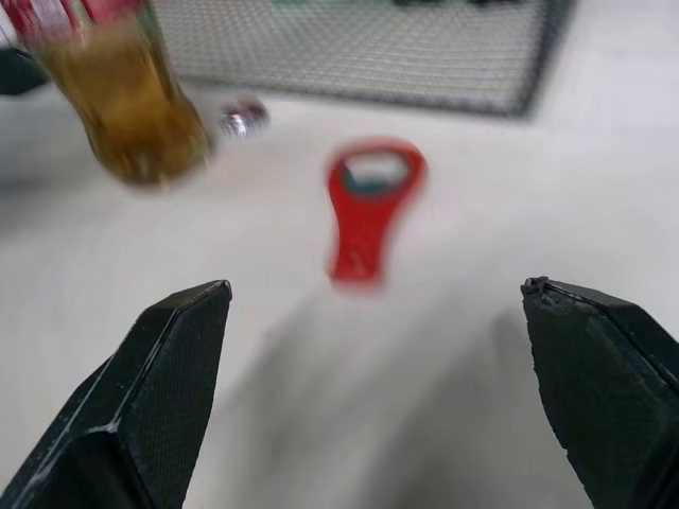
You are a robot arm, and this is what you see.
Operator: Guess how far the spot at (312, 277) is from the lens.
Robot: Maybe 6.2 inches.
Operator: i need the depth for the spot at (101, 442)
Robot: That's 2.2 inches.
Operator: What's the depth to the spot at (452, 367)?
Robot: Estimated at 4.9 inches.
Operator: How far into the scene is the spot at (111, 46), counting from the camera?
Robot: 6.8 inches from the camera.
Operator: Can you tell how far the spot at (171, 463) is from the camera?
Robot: It's 2.6 inches away.
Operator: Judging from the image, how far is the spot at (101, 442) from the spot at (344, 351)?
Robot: About 3.4 inches apart.
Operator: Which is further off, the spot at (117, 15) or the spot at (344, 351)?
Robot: Looks like the spot at (117, 15).
